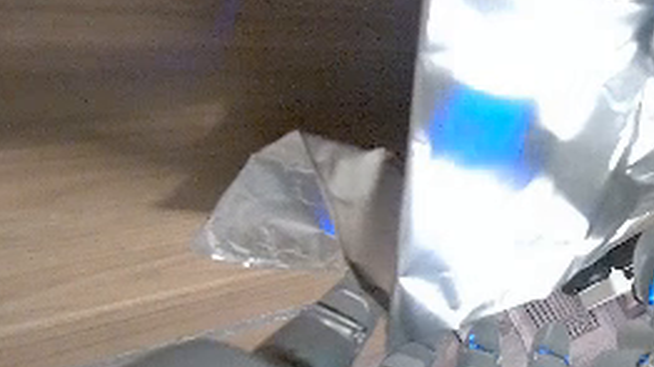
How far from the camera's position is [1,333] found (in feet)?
0.794

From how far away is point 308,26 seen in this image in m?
0.147

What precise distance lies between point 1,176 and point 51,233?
1.32 inches

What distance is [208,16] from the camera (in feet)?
0.448

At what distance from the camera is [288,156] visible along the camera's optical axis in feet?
0.515

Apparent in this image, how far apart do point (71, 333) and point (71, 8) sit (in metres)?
0.172

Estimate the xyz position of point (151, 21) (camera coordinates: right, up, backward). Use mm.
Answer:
(-31, 28, -134)

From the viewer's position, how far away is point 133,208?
0.194 meters

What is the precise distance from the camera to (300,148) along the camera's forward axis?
0.154m

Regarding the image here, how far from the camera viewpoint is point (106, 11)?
13.0cm

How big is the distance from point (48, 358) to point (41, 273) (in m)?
0.089

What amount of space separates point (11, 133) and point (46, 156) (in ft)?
0.033

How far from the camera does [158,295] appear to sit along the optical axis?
260mm

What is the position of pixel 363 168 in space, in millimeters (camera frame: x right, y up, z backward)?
(9, 3, -139)

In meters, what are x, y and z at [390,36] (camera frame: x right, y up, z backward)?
(0.018, 0.035, -0.158)

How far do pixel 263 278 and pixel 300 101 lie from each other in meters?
0.131

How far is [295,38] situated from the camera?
0.490 ft
